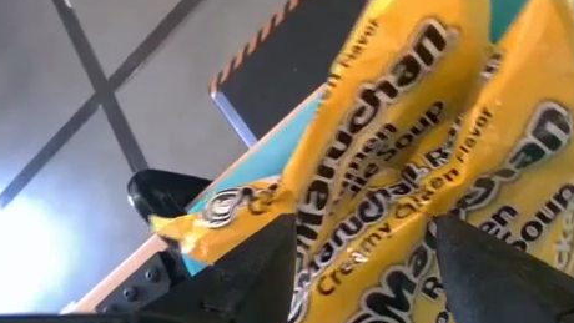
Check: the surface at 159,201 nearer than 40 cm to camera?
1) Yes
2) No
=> 1)
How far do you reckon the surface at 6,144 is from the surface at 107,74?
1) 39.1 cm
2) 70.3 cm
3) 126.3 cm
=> 2)
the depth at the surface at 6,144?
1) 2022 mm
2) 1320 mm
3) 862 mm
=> 1)
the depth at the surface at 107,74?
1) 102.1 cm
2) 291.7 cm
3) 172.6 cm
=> 3)
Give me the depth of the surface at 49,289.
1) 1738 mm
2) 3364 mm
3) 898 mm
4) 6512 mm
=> 1)
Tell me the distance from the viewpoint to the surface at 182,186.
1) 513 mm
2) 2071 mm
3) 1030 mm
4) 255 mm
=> 4)
